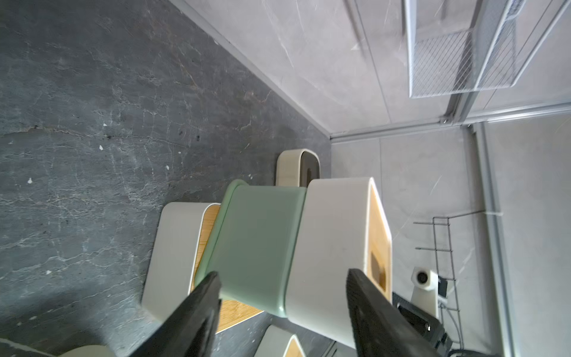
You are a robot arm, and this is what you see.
Question: If I'm looking through this camera, how far away is the spot at [398, 71]?
(A) 78.5 centimetres
(B) 47.1 centimetres
(C) 28.3 centimetres
Answer: B

Question: From where this photo was taken, how far away is the spot at [156, 158]?
(A) 14.5 centimetres
(B) 26.3 centimetres
Answer: B

Question: Compute the depth of the spot at [194, 339] in camera coordinates.
(A) 18.5 centimetres
(B) 29.5 centimetres
(C) 7.3 centimetres
(D) 11.6 centimetres
Answer: C

Question: What depth does the camera see the spot at [402, 225] at?
(A) 70.6 centimetres
(B) 144.5 centimetres
(C) 206.9 centimetres
(D) 101.0 centimetres
Answer: A

Question: What depth does the camera see the spot at [206, 207] at?
(A) 2.3 centimetres
(B) 4.9 centimetres
(C) 21.5 centimetres
(D) 10.2 centimetres
Answer: C

Question: Given 9 centimetres, is the spot at [76, 65] nearer the camera than that?
(A) No
(B) Yes
Answer: A

